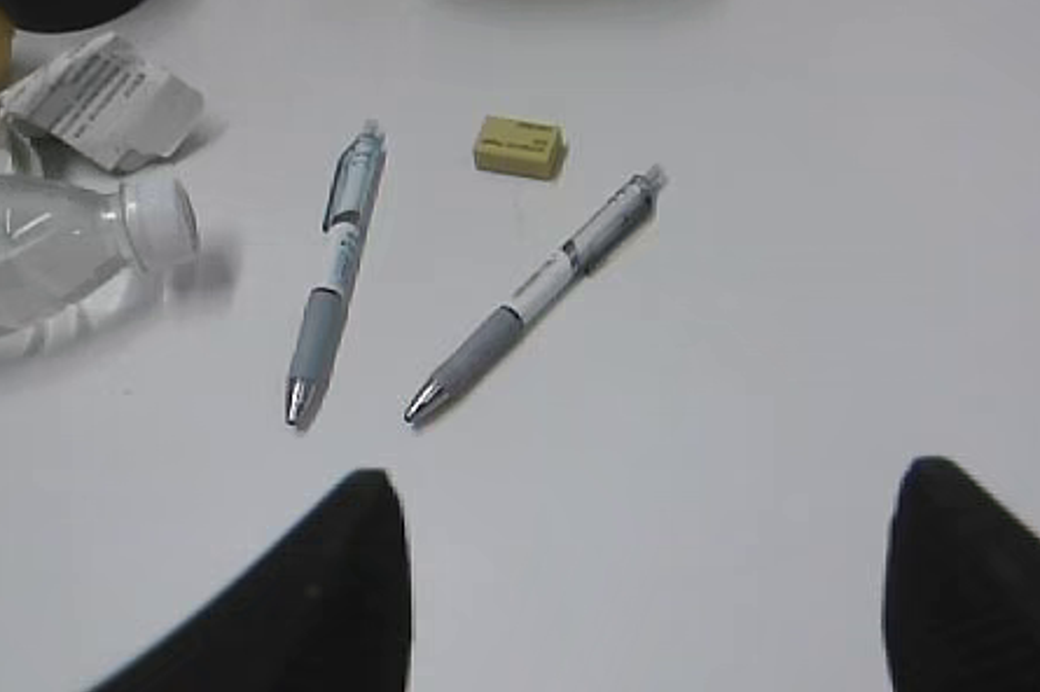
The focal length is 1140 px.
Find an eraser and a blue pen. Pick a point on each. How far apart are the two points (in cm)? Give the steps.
Eraser: at (527, 148), depth: about 46.1 cm
Blue pen: at (361, 169), depth: about 45.8 cm
Offset across the image: about 6.6 cm
Depth offset = 46.1 - 45.8 = 0.3 cm
Total distance = sqrt(offset across the image^2 + depth offset^2) = sqrt(6.6^2 + 0.3^2) = 6.6 cm
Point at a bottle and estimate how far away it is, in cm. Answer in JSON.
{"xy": [8, 246], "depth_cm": 38.9}
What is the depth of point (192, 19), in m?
0.53
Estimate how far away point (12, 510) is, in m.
0.38
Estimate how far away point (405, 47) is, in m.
0.51
